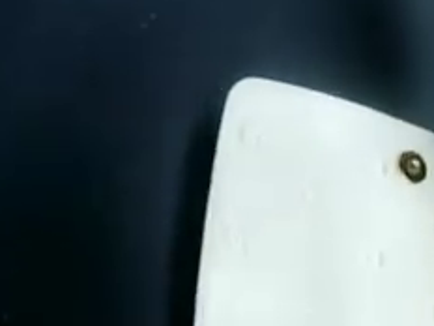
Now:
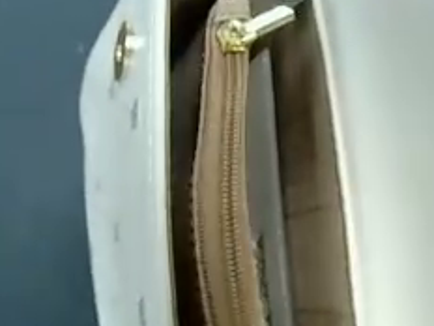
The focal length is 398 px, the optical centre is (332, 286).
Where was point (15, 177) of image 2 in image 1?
[82, 136]
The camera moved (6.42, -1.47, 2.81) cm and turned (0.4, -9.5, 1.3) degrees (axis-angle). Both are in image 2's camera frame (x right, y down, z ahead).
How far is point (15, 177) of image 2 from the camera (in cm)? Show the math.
Same point in image 1: (82, 136)
Lens distortion: too large to triangulate
Depth by eye ≈ 14.9 cm
